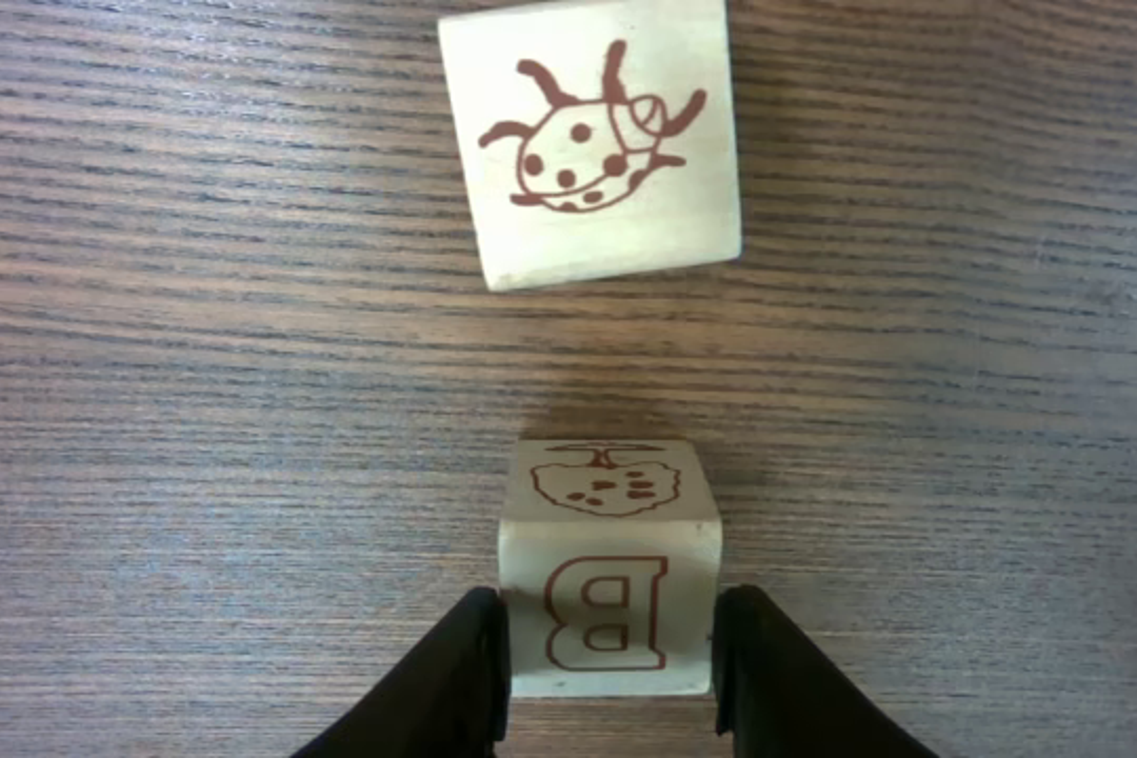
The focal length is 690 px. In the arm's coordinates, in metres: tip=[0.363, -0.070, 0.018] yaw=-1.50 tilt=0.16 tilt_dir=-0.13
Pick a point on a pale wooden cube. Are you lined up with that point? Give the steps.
Pale wooden cube: at (611, 523)
Going straight down, the gripper lands at: (613, 618)
Offset right in the image ≈ 0.000 m
Offset up in the image ≈ 0.015 m
Image right, in the arm's axes = (cos(yaw), sin(yaw)) = (cos(-1.50), sin(-1.50)) = (0.071, -0.997)
Image up, in the arm's axes = (-sin(yaw), cos(yaw)) = (0.997, 0.071)
Move = offset right * image right + offset up * image up = 0.000 * (0.071, -0.997) + 0.015 * (0.997, 0.071) = (0.015, 0.001) m
New position = tip + move = (0.363, -0.070) + (0.015, 0.001) = (0.378, -0.069) m
Length of the move = sqrt(0.015^2 + 0.001^2) = 0.015 m
Lined up (within 0.02 m)? 0.015 < 0.02, so yes
